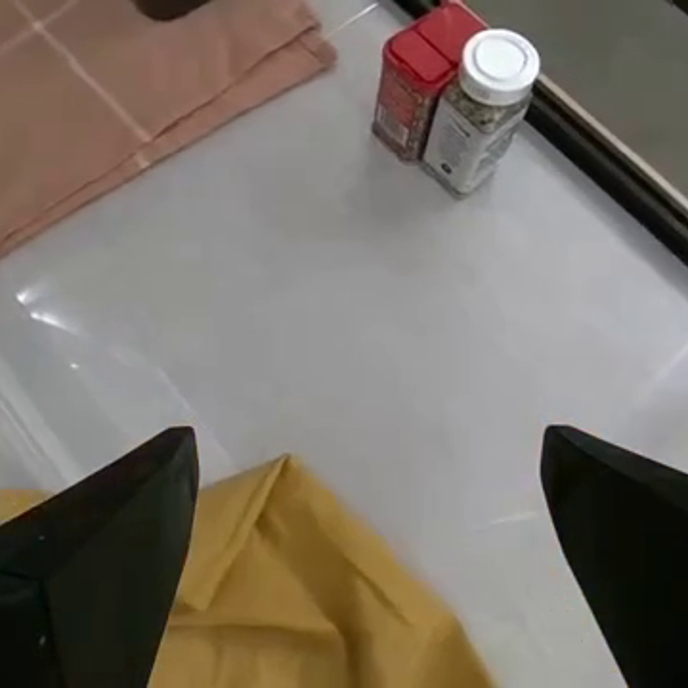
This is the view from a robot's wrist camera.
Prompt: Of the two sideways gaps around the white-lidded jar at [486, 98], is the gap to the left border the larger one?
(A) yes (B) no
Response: (A) yes

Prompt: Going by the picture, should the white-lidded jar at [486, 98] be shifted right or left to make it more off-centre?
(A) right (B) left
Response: (A) right

